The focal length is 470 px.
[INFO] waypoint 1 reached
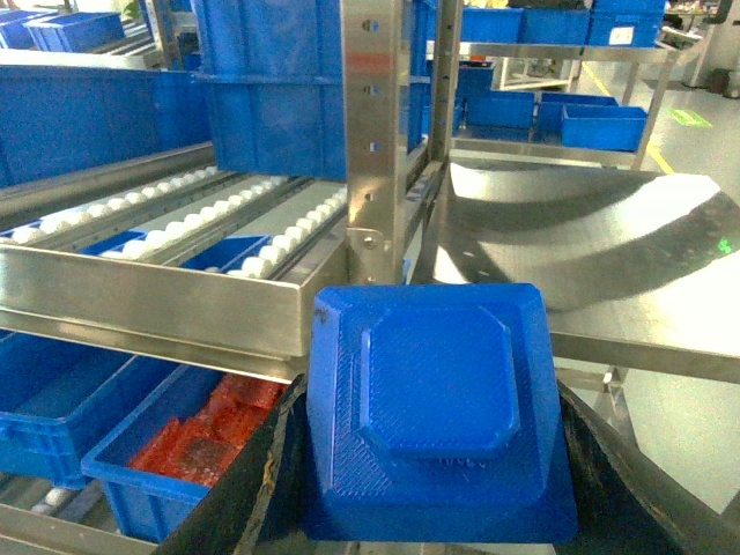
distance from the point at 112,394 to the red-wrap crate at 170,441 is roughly 17.3 centimetres
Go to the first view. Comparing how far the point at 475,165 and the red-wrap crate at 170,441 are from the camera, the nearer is the red-wrap crate at 170,441.
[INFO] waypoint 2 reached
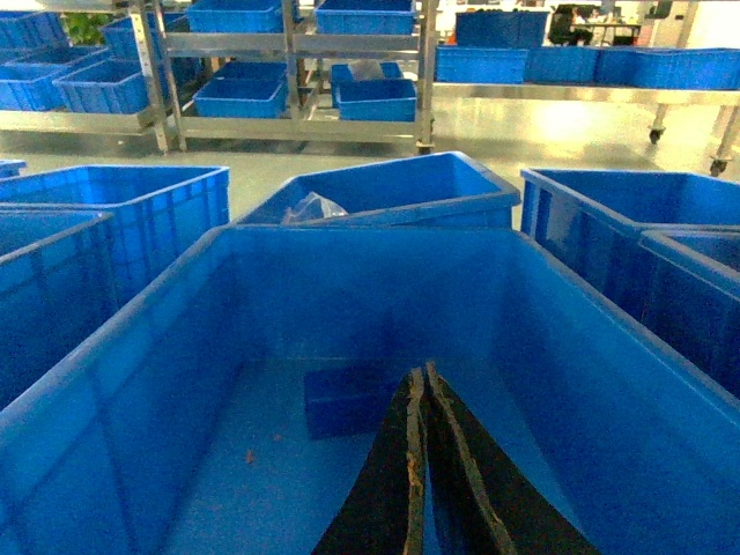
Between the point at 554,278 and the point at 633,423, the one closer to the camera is the point at 633,423.
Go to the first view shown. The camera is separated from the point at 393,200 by 45.9 centimetres.
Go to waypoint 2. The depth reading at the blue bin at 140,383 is 28.6 centimetres.
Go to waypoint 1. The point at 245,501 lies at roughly 6.1 centimetres from the camera.
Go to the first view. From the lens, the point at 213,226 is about 62.9 centimetres away.
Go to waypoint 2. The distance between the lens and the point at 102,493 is 24.1 centimetres.
